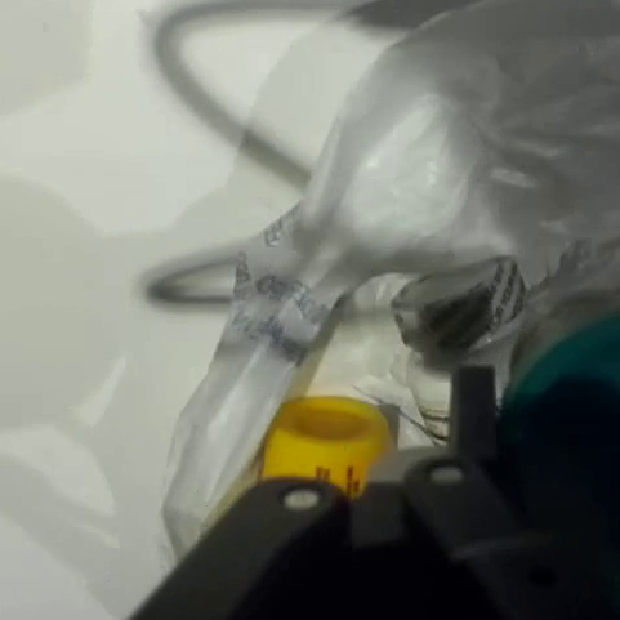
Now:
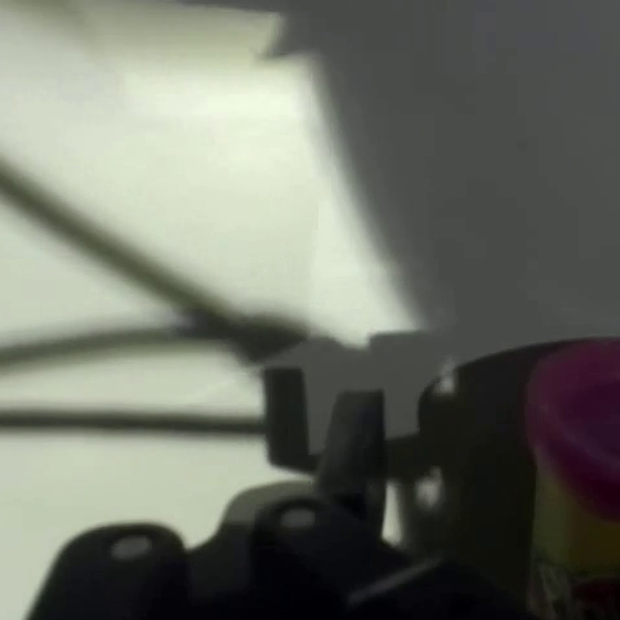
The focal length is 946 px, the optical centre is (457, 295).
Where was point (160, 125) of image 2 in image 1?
out of view
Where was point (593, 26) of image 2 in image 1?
out of view
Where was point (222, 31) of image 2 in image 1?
out of view
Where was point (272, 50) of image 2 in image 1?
out of view
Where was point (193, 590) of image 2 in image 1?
on the gripper
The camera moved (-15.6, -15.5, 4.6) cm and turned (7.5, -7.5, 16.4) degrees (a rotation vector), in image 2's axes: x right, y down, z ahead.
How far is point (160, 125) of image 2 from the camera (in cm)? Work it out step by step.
In image 1: out of view, so can't triangulate
Depth by eye ≈ 17.1 cm
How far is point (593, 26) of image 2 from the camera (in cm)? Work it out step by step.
In image 1: out of view, so can't triangulate
Depth by eye ≈ 17.0 cm
